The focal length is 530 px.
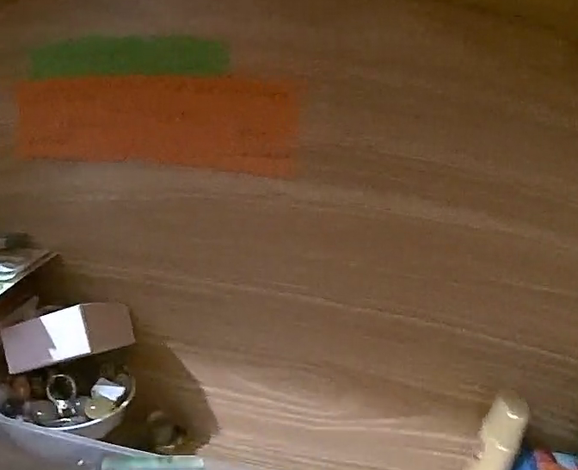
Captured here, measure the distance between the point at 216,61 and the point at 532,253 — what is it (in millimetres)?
236

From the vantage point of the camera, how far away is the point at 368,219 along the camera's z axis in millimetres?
345

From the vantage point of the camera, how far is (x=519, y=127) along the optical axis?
0.317 meters

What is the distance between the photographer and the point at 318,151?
0.340m

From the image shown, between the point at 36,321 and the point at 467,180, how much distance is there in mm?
296

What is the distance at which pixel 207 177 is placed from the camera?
0.352 m

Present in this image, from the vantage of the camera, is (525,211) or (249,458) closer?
(525,211)

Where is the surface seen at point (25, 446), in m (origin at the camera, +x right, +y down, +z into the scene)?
(-0.153, 0.121, 0.266)

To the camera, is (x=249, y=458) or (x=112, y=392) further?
(x=249, y=458)

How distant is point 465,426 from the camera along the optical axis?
1.207 feet

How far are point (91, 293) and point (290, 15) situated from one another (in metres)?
0.248

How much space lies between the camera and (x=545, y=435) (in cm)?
35.8

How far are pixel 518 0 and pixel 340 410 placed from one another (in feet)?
0.990

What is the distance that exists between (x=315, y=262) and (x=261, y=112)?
10.3cm

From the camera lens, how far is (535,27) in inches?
11.46

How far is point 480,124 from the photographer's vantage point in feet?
1.051

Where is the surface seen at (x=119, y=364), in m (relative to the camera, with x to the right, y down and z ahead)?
(-0.125, 0.095, 0.373)

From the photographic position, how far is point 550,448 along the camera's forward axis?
359mm

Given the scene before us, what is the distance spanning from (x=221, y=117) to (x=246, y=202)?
5.8 centimetres

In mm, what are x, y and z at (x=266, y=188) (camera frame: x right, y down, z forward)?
(-14, -30, 350)

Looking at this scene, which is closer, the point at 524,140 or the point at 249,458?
the point at 524,140
